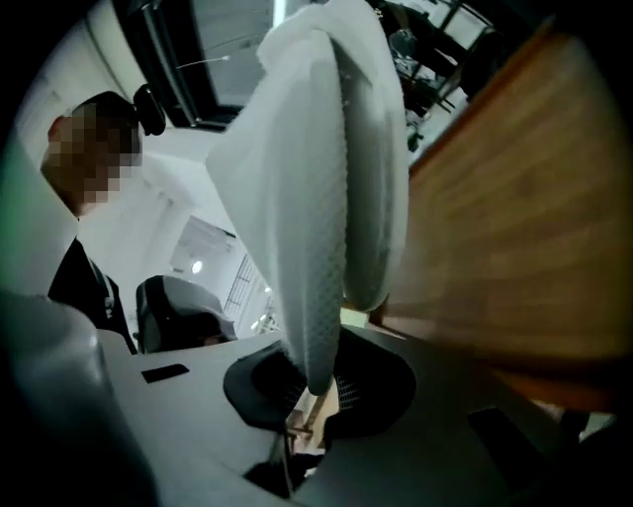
Tell me the distance between the spot at (x=221, y=212) and the spot at (x=442, y=156). Report lengths in inches. No need to be exact.
77 inches.

How far back from the lens is the spot at (x=221, y=212) (inches)? No need to be exact.
61 inches.

Give me the range from the camera to the spot at (x=442, y=156). Report lengths in inches. No need to be exact.
6 inches.

Along the viewing direction, how far away is the spot at (x=443, y=146) (inches)? No need to be exact.
6 inches.

